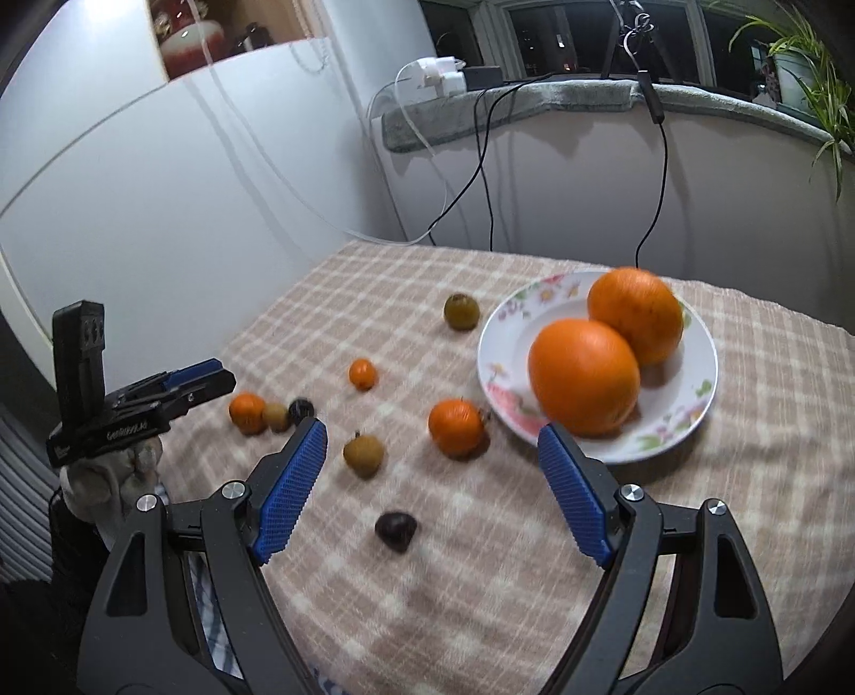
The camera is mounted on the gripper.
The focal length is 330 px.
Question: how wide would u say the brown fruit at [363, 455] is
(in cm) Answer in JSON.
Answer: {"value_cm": 2.7}

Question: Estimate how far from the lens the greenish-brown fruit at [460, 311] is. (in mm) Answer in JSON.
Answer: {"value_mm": 292}

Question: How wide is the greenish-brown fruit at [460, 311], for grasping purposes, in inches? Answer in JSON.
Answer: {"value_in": 1.3}

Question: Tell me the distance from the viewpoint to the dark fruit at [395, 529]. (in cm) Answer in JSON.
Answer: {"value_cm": 16.5}

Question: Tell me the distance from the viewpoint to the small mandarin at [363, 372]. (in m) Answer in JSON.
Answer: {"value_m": 0.275}

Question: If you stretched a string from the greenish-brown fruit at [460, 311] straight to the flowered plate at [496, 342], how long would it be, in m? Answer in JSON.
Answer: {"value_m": 0.060}

